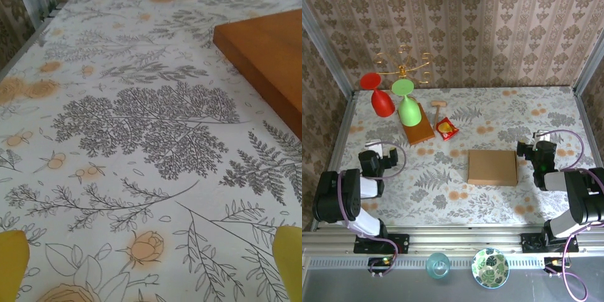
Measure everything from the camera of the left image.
lateral/vertical alignment correction for the wooden board at (x=295, y=70)
Tell me briefly.
=> Just 12.2 cm to the right and 4.5 cm up.
How far ahead of your fingertips is the wooden board at (x=295, y=70), counting only the way the gripper faces? Tell me briefly.
=> 14.2 cm forward.
